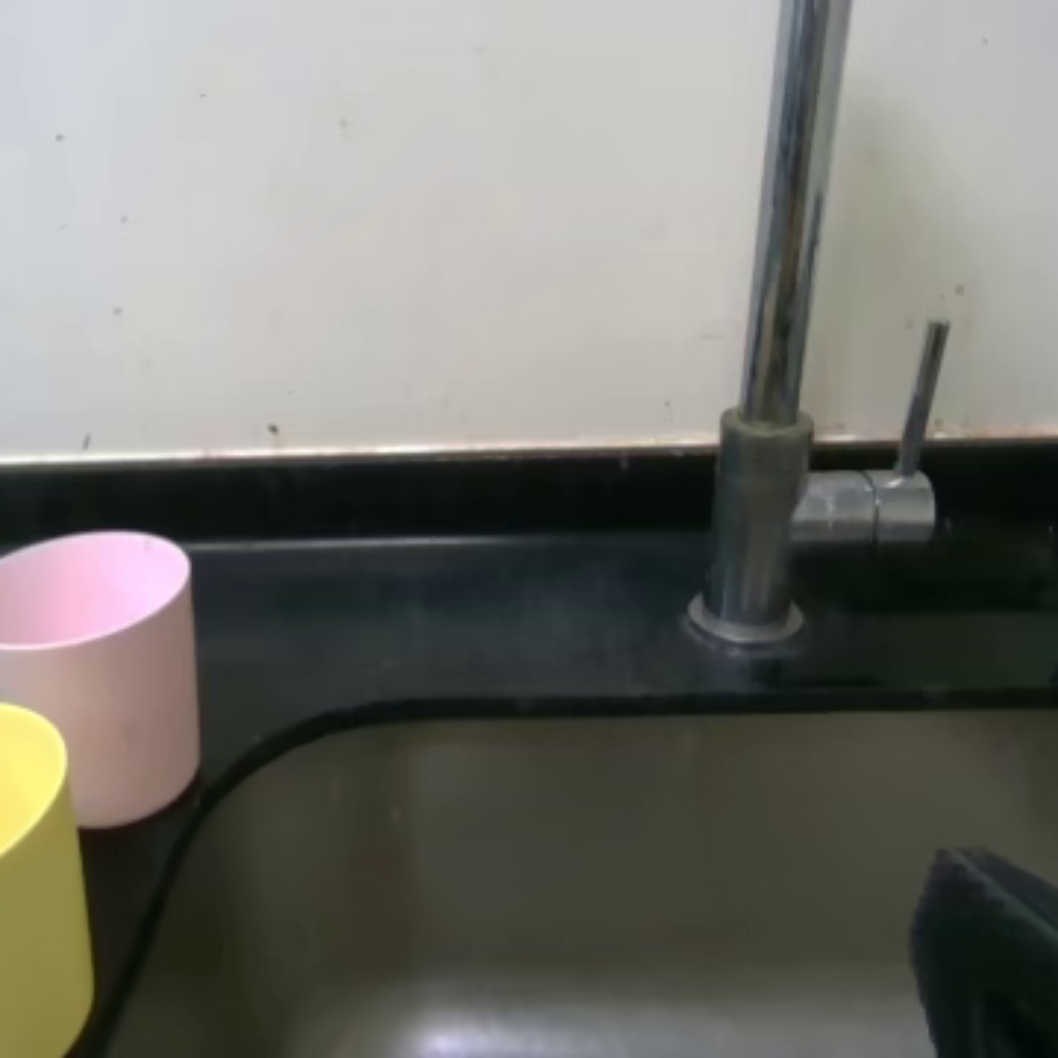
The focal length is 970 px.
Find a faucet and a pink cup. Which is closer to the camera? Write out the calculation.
Faucet: at (783, 504), depth ≈ 38.6 cm
Pink cup: at (72, 615), depth ≈ 34.3 cm
Compare the depths: 34.3 < 38.6
Closer: pink cup
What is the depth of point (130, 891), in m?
0.296
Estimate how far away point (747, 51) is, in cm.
41.3
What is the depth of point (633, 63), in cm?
41.7
